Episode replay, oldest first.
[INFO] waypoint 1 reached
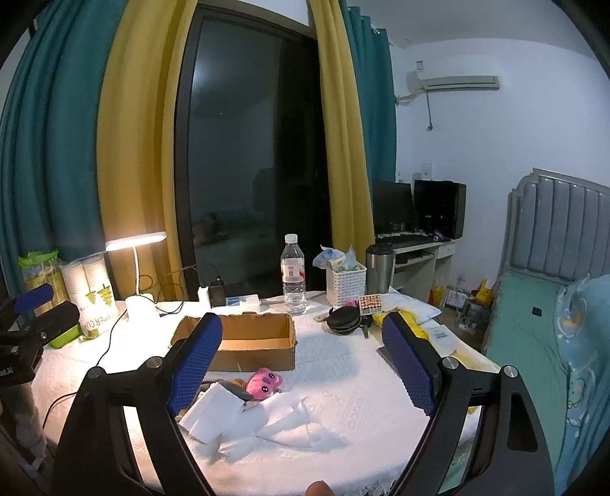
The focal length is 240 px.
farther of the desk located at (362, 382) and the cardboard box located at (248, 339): the cardboard box
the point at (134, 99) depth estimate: 514 mm
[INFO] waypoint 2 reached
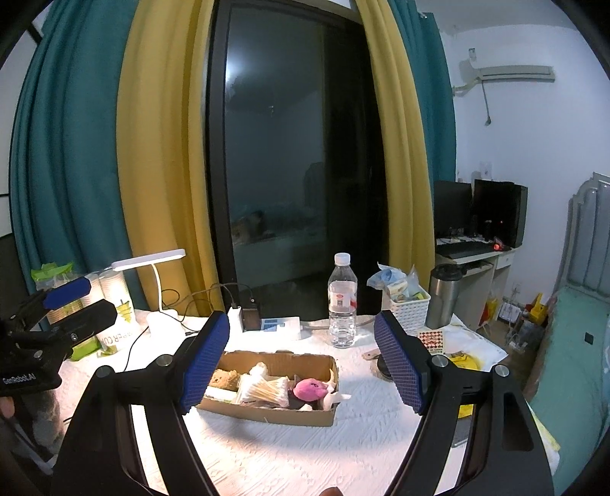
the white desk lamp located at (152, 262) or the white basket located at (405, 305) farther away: the white basket
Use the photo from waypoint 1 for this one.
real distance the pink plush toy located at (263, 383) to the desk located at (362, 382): 185 mm
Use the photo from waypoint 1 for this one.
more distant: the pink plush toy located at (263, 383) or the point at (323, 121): the point at (323, 121)
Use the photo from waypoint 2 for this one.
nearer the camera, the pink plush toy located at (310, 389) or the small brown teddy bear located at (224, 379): the pink plush toy
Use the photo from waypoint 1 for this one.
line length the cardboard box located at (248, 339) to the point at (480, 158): 2216 mm
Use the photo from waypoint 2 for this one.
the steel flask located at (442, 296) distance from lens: 494 mm
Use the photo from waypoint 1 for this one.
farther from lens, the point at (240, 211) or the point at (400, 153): the point at (400, 153)
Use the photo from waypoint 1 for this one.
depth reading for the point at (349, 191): 1163 mm
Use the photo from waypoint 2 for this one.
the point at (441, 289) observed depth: 493 mm
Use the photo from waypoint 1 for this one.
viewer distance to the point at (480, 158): 1500 mm
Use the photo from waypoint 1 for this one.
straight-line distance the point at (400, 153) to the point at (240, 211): 1739 mm
